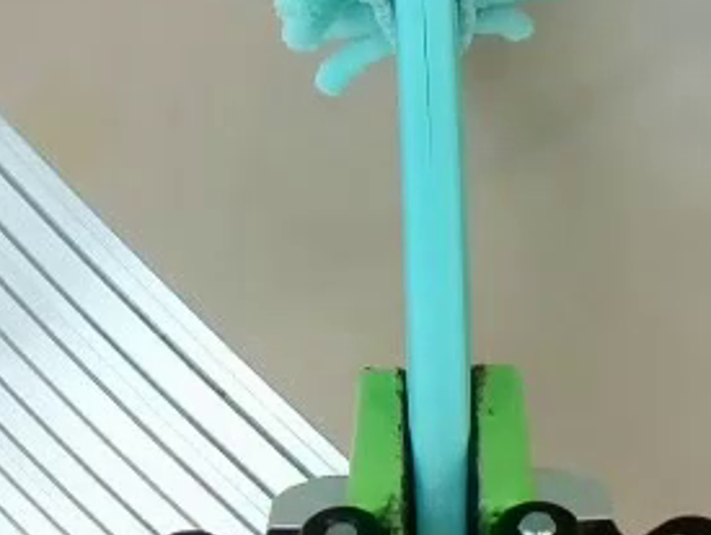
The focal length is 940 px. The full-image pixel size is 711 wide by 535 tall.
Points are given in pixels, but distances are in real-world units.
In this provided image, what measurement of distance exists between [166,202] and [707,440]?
258 millimetres

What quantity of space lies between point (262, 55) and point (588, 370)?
19.0 cm

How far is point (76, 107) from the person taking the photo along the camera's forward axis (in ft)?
1.31

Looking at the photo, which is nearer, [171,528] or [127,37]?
[127,37]

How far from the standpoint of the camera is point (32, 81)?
40.1 centimetres

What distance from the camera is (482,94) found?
1.190 ft

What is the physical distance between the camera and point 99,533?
63.5cm

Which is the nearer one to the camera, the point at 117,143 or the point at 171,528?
the point at 117,143

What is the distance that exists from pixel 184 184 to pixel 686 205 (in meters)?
0.21

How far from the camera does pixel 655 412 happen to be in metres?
0.39

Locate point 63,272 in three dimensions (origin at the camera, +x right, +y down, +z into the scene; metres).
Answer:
(-0.188, 0.006, 0.583)

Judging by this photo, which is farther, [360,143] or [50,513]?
[50,513]

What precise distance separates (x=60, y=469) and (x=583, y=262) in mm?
418

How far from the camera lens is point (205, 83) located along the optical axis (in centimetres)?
38.5

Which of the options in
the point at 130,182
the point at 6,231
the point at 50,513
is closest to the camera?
the point at 130,182

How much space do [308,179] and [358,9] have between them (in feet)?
0.77

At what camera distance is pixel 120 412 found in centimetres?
60.2

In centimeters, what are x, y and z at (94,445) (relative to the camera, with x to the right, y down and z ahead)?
(-17.7, 12.4, 61.4)

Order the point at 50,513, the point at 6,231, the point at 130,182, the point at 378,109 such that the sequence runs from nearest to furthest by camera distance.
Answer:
the point at 378,109 → the point at 130,182 → the point at 6,231 → the point at 50,513

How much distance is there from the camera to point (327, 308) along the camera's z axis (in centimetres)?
40.1

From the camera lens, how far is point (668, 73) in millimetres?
345

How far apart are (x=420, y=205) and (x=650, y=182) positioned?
9.85 inches

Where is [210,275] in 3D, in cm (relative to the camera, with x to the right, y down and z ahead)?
(-6.4, 0.4, 40.7)
